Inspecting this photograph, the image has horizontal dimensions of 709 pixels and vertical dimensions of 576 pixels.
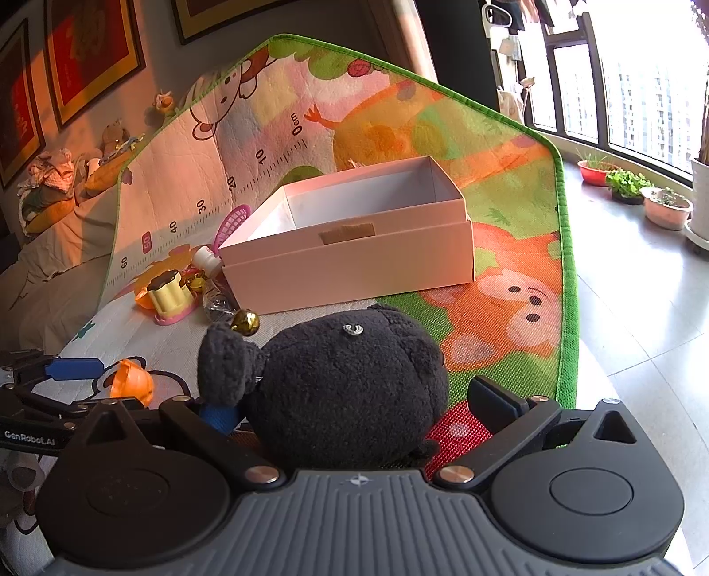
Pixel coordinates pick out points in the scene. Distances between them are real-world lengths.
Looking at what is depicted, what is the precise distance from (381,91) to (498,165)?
228mm

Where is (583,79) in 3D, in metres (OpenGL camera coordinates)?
(1.875, 1.825, -1.817)

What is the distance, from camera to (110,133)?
110.2cm

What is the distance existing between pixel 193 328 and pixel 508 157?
437 millimetres

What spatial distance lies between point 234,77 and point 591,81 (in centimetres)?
276.2

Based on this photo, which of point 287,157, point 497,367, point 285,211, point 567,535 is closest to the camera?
point 567,535

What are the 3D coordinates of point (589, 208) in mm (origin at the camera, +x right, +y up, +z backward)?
(1325, 518, -1512)

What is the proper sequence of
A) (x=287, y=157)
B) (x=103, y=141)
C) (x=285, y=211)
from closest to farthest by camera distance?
(x=285, y=211) < (x=287, y=157) < (x=103, y=141)

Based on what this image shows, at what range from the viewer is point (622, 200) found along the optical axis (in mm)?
1476

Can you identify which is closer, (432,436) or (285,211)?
(432,436)

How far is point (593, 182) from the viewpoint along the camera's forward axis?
173.7cm

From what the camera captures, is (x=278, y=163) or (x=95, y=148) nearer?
(x=278, y=163)

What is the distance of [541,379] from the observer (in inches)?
6.09

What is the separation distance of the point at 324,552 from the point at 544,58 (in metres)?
3.595

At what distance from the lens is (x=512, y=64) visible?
2.510 meters

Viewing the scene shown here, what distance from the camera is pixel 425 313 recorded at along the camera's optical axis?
0.228 meters

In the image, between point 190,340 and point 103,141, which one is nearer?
point 190,340

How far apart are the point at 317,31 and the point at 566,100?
249.4 cm

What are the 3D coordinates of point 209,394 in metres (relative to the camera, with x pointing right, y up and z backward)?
(-0.042, -0.027, -0.083)

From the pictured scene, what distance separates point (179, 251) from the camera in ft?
1.598

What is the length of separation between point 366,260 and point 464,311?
78mm

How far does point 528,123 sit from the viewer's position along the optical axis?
2.804 metres

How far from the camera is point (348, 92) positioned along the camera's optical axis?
1.572 feet
